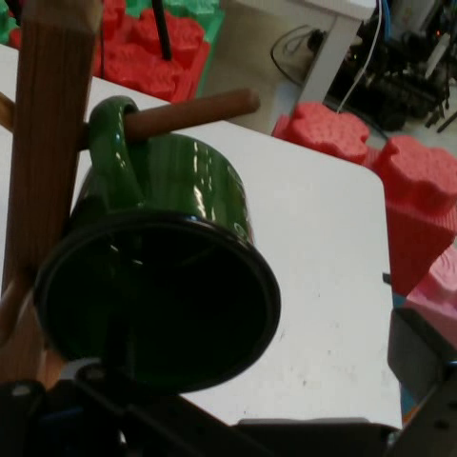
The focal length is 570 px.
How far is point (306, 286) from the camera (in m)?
0.57
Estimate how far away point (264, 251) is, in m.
0.59
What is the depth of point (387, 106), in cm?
195.2
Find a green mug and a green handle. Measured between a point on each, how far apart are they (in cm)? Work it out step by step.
Green mug: pixel (157, 286), depth ≈ 25.8 cm
Green handle: pixel (112, 167), depth ≈ 19.3 cm
Difference across the image ≈ 4.9 cm
Depth difference = 25.8 − 19.3 = 6.5 cm
Straight-line distance = √(difference across the image² + depth difference²) = √(4.9² + 6.5²) = 8.1 cm
